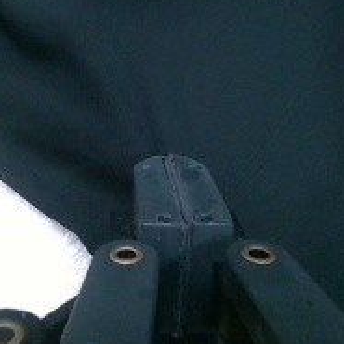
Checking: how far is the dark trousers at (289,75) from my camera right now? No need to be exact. 18 cm.
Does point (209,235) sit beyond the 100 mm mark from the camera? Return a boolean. False
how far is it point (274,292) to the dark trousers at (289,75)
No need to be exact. 13 cm.
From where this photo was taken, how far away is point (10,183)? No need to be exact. 14 cm.
